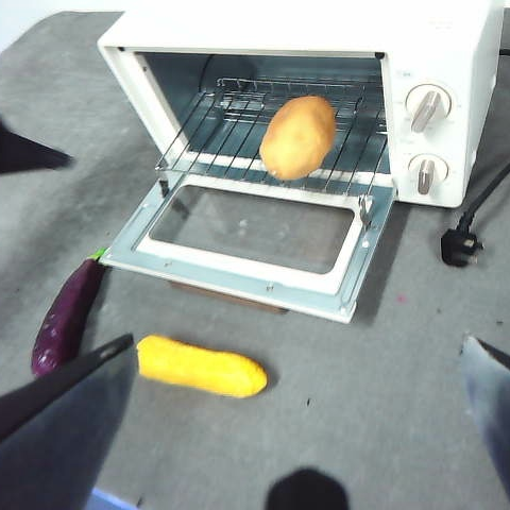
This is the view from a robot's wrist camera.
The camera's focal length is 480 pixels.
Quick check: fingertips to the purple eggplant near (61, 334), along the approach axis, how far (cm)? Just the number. 30.5
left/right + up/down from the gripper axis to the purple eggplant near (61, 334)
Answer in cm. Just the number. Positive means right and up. -23.8, -17.7
